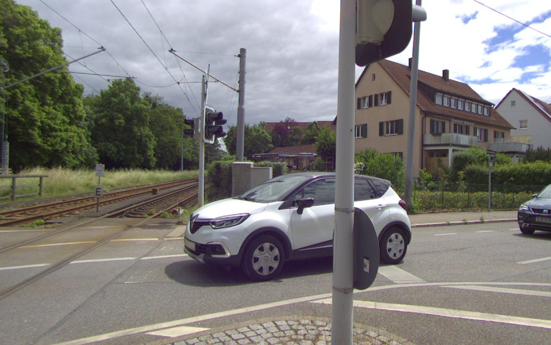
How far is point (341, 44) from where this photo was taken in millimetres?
2658

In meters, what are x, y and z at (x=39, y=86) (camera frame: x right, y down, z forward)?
(-20.82, -7.30, 31.97)

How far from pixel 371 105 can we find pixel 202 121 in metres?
28.4

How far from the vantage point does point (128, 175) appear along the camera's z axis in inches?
1237

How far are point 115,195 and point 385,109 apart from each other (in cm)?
2559

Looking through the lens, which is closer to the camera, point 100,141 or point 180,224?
point 180,224

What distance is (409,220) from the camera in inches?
270

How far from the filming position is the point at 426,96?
33.9 metres

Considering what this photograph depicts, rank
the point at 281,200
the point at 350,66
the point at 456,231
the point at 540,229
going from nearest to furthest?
the point at 350,66 < the point at 281,200 < the point at 456,231 < the point at 540,229

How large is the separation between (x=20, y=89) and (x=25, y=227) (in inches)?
1122

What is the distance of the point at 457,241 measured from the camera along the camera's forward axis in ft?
26.3

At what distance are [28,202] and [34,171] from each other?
5.24 meters

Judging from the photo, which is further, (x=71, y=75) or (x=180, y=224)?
(x=71, y=75)

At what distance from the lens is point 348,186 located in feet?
8.86

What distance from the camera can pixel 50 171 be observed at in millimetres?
19586

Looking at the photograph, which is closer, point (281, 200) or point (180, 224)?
point (281, 200)

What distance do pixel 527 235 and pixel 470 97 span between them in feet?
106

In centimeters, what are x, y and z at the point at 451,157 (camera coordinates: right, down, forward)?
(1388, -117, 2862)

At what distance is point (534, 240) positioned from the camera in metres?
8.58

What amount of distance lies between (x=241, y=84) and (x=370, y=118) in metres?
20.8

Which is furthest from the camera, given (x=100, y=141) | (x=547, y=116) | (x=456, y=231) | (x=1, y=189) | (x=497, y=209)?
(x=100, y=141)

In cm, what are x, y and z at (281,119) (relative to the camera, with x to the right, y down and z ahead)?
(108, -891, 6318)

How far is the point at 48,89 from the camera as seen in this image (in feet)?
108
